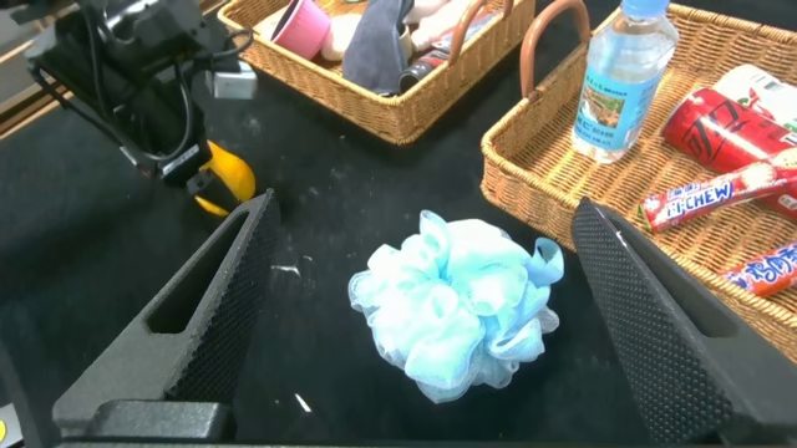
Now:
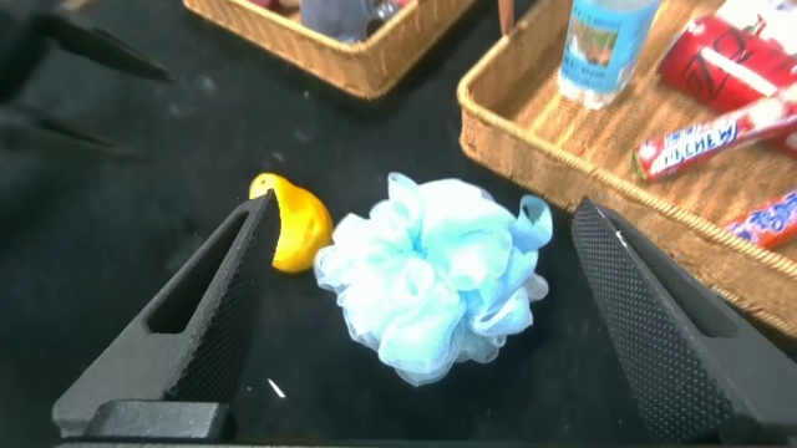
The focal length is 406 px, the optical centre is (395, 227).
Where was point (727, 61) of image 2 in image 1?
[723, 129]
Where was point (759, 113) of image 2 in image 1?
[751, 175]
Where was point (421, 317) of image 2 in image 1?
[445, 337]
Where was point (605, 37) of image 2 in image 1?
[614, 103]
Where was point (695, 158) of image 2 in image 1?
[695, 212]
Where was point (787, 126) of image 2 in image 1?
[778, 188]
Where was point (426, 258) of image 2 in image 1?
[451, 285]
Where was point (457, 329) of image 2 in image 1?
[476, 350]
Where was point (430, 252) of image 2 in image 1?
[454, 280]
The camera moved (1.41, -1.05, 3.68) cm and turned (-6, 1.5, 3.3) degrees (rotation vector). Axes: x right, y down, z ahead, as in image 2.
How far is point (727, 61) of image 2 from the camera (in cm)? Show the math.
Same point in image 1: (723, 129)
Lens distortion: small
Corrected for the turn = (723, 129) rotated by (6, -1.5, -3.3) degrees = (709, 66)
Parallax in x = 709 − 727 = -18 px
Pixels from centre = 709 − 395 = 314 px
Depth = (focal length × move right − pixels from centre × move ahead) / parallax = (406 × 1.41 − 314 × 3.68) / (-18) = (572.46 − 1155.52) / (-18) = -583.06 / (-18) = 32.4 cm
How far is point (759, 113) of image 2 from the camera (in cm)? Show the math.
Same point in image 1: (751, 175)
Lens distortion: small
Corrected for the turn = (751, 175) rotated by (6, -1.5, -3.3) degrees = (735, 112)
Parallax in x = 735 − 759 = -24 px
Pixels from centre = 735 − 395 = 340 px
Depth = (focal length × move right − pixels from centre × move ahead) / parallax = (406 × 1.41 − 340 × 3.68) / (-24) = (572.46 − 1251.2) / (-24) = -678.74 / (-24) = 28.3 cm
